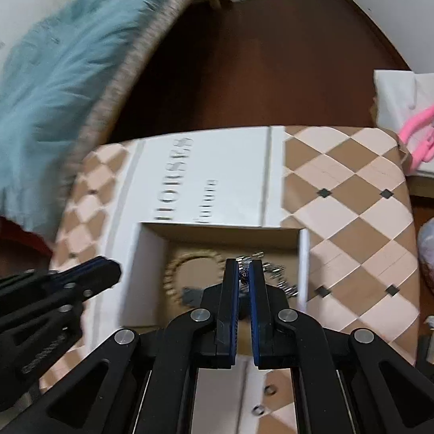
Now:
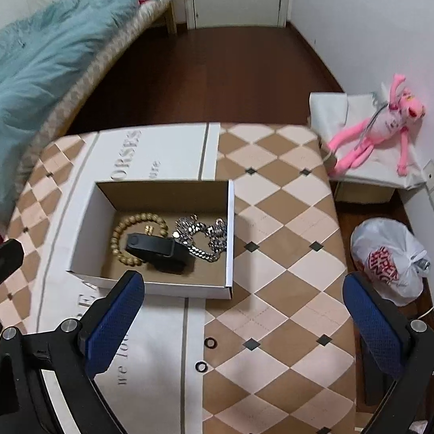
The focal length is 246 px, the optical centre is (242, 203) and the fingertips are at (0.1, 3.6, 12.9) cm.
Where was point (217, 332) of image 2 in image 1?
[279, 380]
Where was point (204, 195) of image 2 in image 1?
[270, 237]
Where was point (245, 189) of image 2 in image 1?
[317, 217]
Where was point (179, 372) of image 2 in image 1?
[236, 415]
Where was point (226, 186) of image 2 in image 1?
[296, 233]
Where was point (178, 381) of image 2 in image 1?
[234, 423]
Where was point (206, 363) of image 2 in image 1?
[264, 406]
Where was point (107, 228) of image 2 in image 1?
[159, 263]
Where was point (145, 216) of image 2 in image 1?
[202, 253]
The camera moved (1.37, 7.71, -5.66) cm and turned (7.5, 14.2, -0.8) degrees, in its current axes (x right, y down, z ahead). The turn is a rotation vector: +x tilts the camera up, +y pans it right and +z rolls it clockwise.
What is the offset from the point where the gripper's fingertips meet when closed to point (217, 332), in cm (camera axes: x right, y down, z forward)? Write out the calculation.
In image 1: (279, 380)
Lens distortion: too large to triangulate
Estimated depth ~ 25.0 cm
Right of the camera ~ -2.7 cm
Down from the camera ~ 14.6 cm
From the fingertips = (right, down, depth) - fingertips = (-2.7, 14.6, 25.0) - (0.1, 3.6, 12.9) = (-2.8, 11.0, 12.1) cm
Between the fingers? no
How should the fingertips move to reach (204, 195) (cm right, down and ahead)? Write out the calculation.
In image 1: (270, 237)
Lens distortion: small
Corrected for the turn = (270, 237) rotated by (-7.5, -14.2, 0.8) degrees = (208, 271)
Shift in y = 271 - 195 = 76 px
Pixels from centre = 271 - 203 = 68 px
Depth = (focal length * move down - pixels from centre * move ahead) / shift = (246 * 7.71 - 68 * (-5.66)) / 76 = (1896.66 - (-384.88)) / 76 = 2281.54 / 76 = 30.0 cm
Right of the camera = (x - centre x) * depth / focal length = (204 - 242) * 30.0 / 246 = -4.6 cm
Down from the camera = (y - centre y) * depth / focal length = (195 - 203) * 30.0 / 246 = -1.0 cm
From the fingertips = (right, down, depth) - fingertips = (-4.6, -1.0, 30.0) - (0.1, 3.6, 12.9) = (-4.7, -4.6, 17.1) cm
Between the fingers? no
